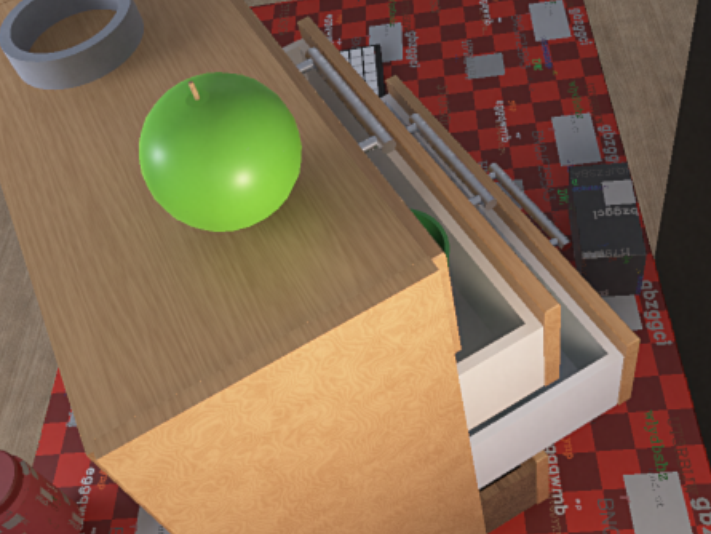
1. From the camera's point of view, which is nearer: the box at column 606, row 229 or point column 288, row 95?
point column 288, row 95
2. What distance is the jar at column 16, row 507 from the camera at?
75.8 centimeters
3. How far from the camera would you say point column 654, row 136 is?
215.5 centimeters
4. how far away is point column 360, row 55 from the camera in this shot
118.9 centimeters
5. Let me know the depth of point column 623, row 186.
89.3 centimeters
